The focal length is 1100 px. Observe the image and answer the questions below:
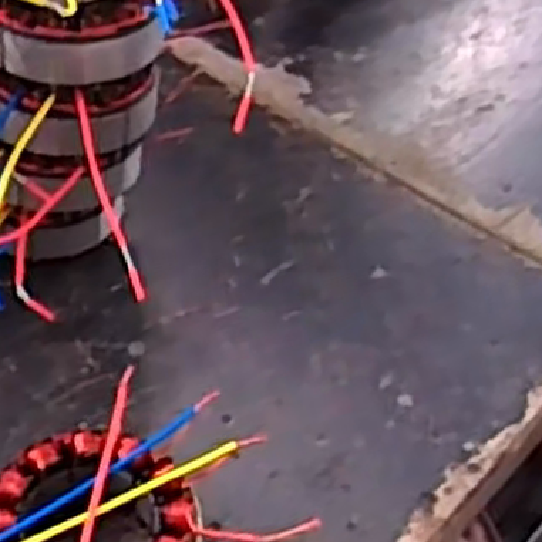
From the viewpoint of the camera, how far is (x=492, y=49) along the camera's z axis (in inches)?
31.67

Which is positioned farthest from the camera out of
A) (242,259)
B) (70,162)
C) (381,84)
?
(381,84)

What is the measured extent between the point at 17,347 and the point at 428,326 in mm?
214

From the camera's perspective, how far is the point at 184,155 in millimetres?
657

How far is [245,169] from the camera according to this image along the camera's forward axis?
65.7 cm

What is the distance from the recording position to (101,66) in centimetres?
49.6

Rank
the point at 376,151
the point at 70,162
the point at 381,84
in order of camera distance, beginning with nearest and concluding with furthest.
the point at 70,162, the point at 376,151, the point at 381,84

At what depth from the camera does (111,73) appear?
1.655ft

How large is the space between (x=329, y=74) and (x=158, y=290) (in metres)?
0.24

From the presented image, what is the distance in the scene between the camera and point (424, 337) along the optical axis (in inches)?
22.83

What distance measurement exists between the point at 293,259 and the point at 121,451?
189 mm

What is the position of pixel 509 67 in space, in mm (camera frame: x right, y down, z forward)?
(168, -143, 790)

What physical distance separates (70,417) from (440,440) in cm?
17.6

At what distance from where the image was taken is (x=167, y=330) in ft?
1.83

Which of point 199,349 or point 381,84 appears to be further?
point 381,84

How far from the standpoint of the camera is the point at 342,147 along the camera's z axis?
2.249 ft

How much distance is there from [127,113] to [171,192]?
118 millimetres

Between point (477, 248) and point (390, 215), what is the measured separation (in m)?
0.05

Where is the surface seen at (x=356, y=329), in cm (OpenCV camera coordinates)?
(4.5, 3.1, 58.2)

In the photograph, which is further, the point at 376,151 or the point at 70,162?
the point at 376,151

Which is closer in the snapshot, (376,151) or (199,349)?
(199,349)

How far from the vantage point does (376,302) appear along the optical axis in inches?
23.51

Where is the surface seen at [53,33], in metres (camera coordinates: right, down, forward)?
(-0.095, -0.104, 0.482)
